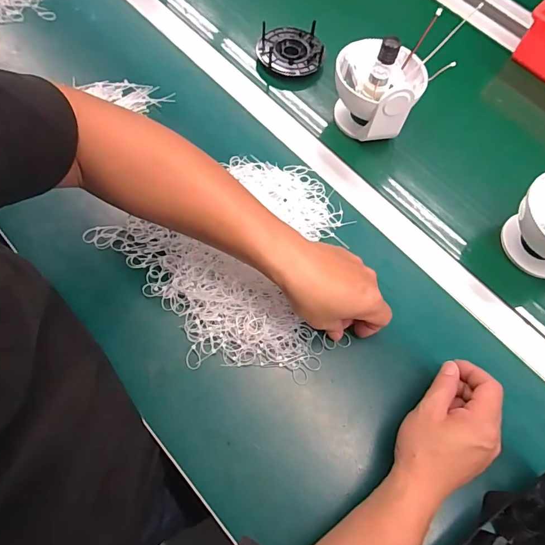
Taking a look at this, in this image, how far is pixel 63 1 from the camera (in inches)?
24.00

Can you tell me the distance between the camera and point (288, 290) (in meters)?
0.329

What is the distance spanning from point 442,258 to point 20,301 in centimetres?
43.6

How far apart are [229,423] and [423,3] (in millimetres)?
777

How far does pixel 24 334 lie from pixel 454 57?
2.592 feet

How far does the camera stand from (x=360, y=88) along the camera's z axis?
1.567ft

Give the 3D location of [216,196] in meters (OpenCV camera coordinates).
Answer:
(-0.047, -0.063, 0.322)

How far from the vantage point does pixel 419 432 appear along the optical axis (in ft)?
1.071

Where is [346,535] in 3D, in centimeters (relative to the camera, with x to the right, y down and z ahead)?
(6.1, 21.5, 30.4)

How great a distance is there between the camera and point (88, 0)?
618 millimetres

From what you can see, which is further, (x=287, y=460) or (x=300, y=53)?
(x=300, y=53)

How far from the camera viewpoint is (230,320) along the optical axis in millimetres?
402

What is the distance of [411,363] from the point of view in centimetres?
40.9

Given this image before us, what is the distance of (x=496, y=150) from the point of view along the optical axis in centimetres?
74.1

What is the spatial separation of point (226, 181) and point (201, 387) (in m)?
0.208

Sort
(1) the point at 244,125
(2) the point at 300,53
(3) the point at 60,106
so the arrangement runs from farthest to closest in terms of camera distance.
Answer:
(2) the point at 300,53 > (1) the point at 244,125 > (3) the point at 60,106

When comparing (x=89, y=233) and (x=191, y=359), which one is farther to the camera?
(x=89, y=233)

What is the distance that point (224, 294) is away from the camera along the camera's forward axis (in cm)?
40.3

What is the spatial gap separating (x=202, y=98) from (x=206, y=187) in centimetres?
28.2

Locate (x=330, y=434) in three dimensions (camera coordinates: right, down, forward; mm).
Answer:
(58, 162, 375)

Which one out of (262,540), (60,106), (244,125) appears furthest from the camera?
(244,125)

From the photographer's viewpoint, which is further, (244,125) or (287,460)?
(244,125)

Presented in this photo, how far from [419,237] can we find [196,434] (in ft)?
1.145
